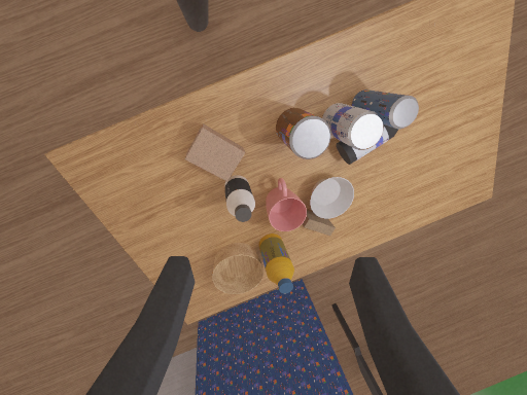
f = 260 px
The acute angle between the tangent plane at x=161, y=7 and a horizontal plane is 0 degrees.
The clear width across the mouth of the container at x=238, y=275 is 4.7 in.
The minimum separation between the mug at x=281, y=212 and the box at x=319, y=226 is 0.9 in.
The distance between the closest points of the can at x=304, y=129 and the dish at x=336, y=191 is 3.6 in.
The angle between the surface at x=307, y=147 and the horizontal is 0 degrees.
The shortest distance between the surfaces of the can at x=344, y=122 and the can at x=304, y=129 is 1.0 in.
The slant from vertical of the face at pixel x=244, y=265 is 90 degrees.
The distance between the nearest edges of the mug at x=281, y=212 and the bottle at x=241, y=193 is 1.6 in.
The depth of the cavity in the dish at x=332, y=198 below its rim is 1.4 in.
